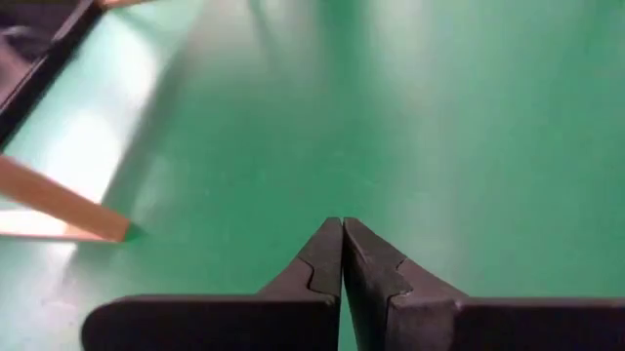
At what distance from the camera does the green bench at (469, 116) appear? About 8.2 inches.
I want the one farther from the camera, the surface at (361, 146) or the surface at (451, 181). It's the surface at (361, 146).
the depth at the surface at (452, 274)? Approximately 6.4 inches.
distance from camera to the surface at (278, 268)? 7.6 inches or so.
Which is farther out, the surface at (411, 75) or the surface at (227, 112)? I think the surface at (227, 112).
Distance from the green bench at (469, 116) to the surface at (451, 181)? Approximately 2.0 inches.
